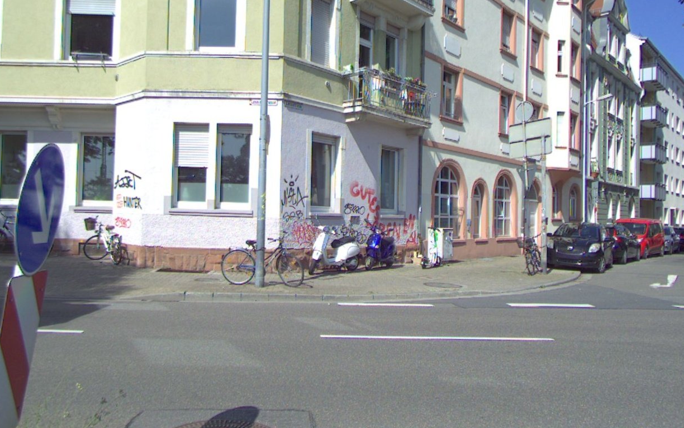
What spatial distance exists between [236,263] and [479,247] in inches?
519

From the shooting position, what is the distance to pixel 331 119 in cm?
1480

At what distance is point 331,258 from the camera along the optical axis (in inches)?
539

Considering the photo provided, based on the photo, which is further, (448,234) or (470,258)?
(448,234)

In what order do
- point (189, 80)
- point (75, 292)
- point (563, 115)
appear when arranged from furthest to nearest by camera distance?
point (563, 115), point (189, 80), point (75, 292)

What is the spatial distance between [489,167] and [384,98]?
25.3 feet

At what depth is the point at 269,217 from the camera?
13.2m

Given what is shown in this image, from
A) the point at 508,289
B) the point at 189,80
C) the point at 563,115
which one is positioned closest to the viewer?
the point at 508,289

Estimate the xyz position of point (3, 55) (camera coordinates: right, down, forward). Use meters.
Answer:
(-8.92, -4.01, 13.78)

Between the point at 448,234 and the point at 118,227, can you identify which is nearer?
the point at 118,227

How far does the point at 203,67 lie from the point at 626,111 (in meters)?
37.0

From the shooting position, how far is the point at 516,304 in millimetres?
9992

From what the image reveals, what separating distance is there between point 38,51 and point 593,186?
3080 centimetres

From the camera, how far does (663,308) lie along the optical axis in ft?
32.1

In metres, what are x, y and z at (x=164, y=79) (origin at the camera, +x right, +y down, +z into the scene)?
(-4.35, -3.16, 13.07)

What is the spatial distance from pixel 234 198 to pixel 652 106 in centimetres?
3914

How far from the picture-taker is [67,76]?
1396cm

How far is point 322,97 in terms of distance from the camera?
47.4ft

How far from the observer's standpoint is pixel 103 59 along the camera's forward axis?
550 inches

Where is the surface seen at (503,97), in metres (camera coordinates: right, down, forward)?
(6.88, -4.82, 24.11)

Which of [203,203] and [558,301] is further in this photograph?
[203,203]

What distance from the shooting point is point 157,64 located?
42.8ft

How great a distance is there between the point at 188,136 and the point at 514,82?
16303 millimetres
